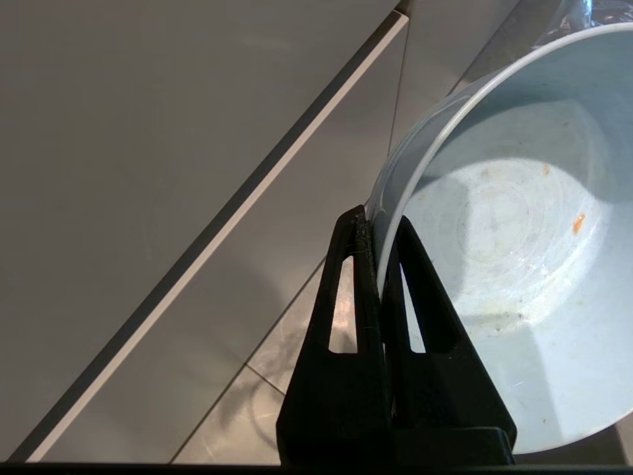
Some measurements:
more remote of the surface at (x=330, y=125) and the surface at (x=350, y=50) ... the surface at (x=330, y=125)
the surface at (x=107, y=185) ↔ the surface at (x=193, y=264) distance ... 11.9 centimetres
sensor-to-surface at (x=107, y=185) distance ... 20.2 centimetres
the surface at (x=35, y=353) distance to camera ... 22.3 centimetres
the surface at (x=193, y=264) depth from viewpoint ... 31.2 centimetres
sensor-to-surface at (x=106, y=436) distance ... 34.3 centimetres
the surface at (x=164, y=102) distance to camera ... 20.2 centimetres
